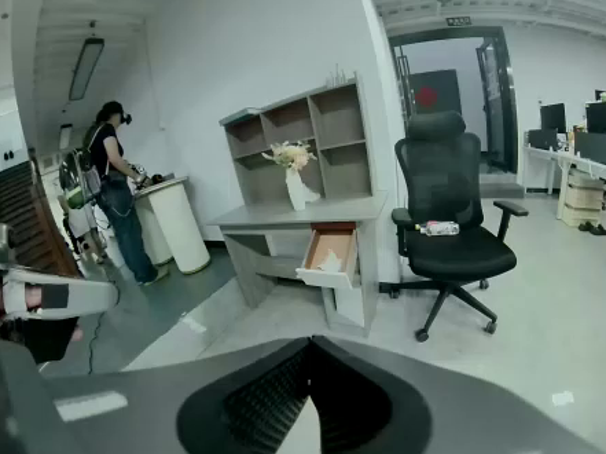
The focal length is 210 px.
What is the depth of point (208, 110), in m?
1.33
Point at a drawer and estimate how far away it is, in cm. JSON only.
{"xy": [323, 241], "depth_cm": 92.8}
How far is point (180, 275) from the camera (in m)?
1.53
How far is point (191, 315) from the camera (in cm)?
108.1
